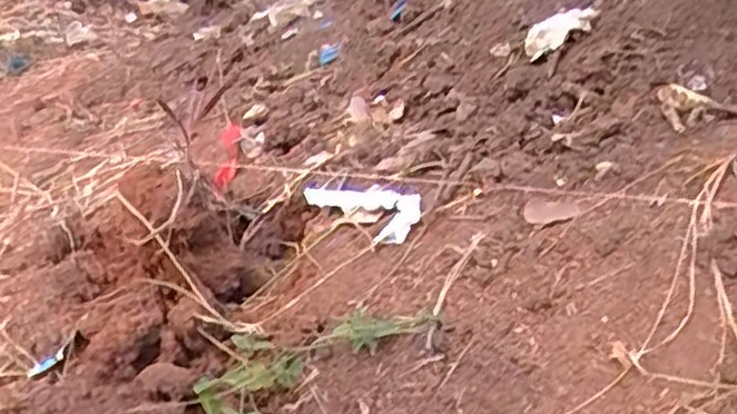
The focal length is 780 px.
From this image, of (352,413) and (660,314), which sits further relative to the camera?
(352,413)

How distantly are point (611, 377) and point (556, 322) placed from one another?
70mm

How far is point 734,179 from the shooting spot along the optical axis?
2.170ft

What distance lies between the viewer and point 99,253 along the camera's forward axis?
113.7cm

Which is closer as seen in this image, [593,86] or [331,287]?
[331,287]

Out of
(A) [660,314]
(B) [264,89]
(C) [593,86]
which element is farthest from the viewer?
(B) [264,89]

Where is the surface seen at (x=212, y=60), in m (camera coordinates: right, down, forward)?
(-0.312, -0.292, 1.562)

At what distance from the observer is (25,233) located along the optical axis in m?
1.192

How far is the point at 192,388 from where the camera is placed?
28.49 inches

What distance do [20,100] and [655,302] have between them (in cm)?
171.0

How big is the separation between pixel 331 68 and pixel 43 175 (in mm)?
536

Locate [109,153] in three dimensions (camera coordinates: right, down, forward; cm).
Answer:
(-43.7, -9.1, 132.2)

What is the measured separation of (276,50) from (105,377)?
2.797 ft

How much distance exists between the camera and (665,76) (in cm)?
85.3

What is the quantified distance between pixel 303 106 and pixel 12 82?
1225 mm

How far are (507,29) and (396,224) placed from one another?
35.2 cm

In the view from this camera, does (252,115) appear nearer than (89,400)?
No

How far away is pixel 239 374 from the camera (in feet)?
2.276

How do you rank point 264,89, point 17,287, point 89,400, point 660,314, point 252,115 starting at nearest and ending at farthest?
point 660,314 < point 89,400 < point 17,287 < point 252,115 < point 264,89

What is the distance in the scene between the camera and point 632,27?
0.930m

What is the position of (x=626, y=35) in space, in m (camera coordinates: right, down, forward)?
(0.303, -0.202, 0.922)

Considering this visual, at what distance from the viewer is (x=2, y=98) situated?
6.412 feet

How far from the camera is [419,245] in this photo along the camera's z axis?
776 mm
